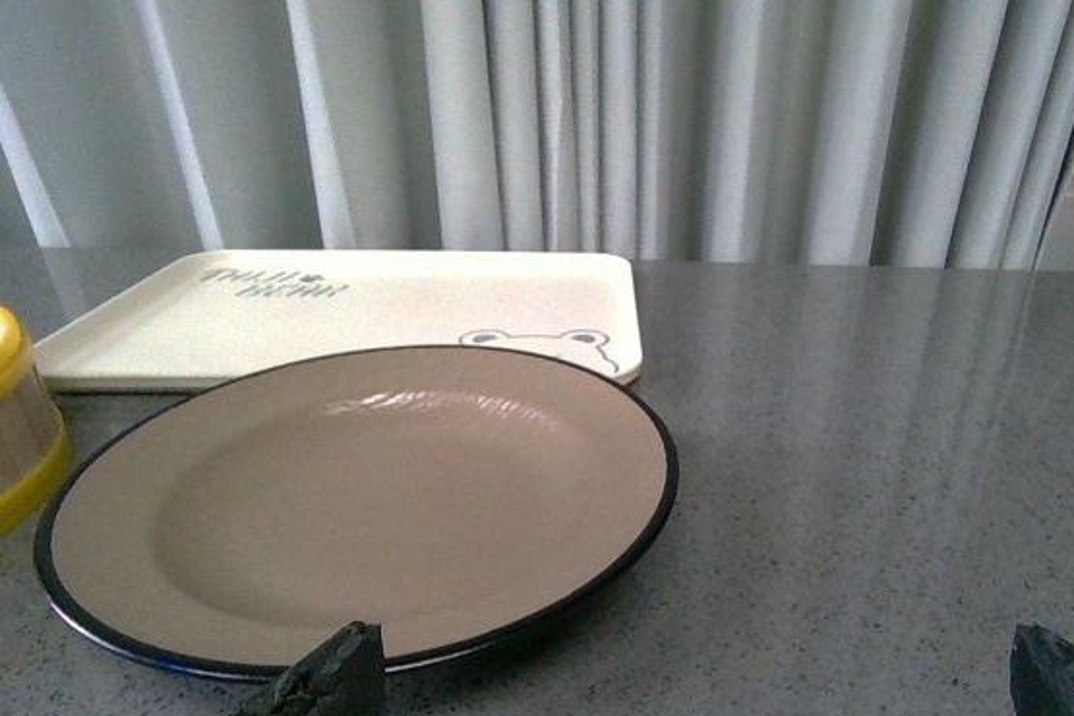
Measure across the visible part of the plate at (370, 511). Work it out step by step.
True size ≈ 21.2 cm
Edges: (39, 533), (676, 490)
Size in the image = √((676 − 39)² + (533 − 490)²) = 638 px
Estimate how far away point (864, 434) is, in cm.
42.3
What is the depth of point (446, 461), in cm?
35.1
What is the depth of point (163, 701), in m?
0.252
